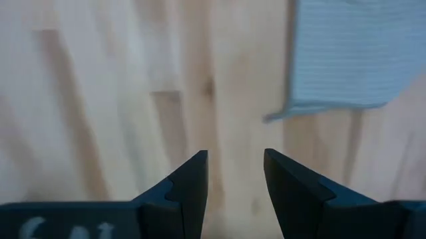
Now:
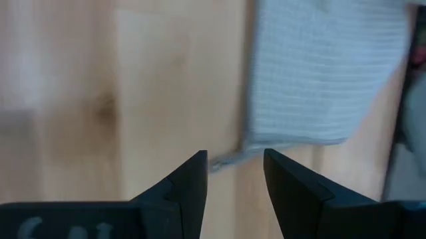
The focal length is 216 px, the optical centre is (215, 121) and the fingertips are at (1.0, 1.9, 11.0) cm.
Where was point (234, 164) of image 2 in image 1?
[282, 118]
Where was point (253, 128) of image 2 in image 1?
[293, 96]
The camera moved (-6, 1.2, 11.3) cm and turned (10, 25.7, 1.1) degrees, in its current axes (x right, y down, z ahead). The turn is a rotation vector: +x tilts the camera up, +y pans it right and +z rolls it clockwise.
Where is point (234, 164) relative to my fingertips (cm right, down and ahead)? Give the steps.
Same point in image 1: (282, 118)
Lens distortion: small
With the camera's turn undone = (282, 118) rotated by (-10, -25.7, -1.1) degrees = (183, 156)
Disparity in x = 183 - 234 = -51 px
Pixels from centre = 183 - 215 = -32 px
Depth = (focal length · move right - pixels from centre · move ahead) / disparity = (216 · (-6) - (-32) · 11.3) / (-51) = (-1296 - (-361.6)) / (-51) = -934.4 / (-51) = 18.3 cm
Right of the camera = (x - centre x) · depth / focal length = (234 - 215) · 18.3 / 216 = 1.6 cm
Down from the camera = (y - centre y) · depth / focal length = (164 - 121) · 18.3 / 216 = 3.6 cm
From the fingertips = (right, down, depth) - fingertips = (1.6, 3.6, 18.3) - (1.0, 1.9, 11.0) = (0.6, 1.7, 7.3) cm
Would closing now pinch that exact spot? no
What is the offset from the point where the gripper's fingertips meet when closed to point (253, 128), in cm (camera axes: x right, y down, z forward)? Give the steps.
Same point in image 1: (293, 96)
Lens distortion: small
With the camera's turn undone = (293, 96) rotated by (-10, -25.7, -1.1) degrees = (192, 134)
Disparity in x = 192 - 253 = -61 px
Pixels from centre = 192 - 215 = -23 px
Depth = (focal length · move right - pixels from centre · move ahead) / disparity = (216 · (-6) - (-23) · 11.3) / (-61) = (-1296 - (-259.9)) / (-61) = -1036.1 / (-61) = 17.0 cm
Right of the camera = (x - centre x) · depth / focal length = (253 - 215) · 17.0 / 216 = 3.0 cm
Down from the camera = (y - centre y) · depth / focal length = (128 - 121) · 17.0 / 216 = 0.6 cm
From the fingertips = (right, down, depth) - fingertips = (3.0, 0.6, 17.0) - (1.0, 1.9, 11.0) = (2.0, -1.3, 6.0) cm
Would closing now pinch that exact spot? no
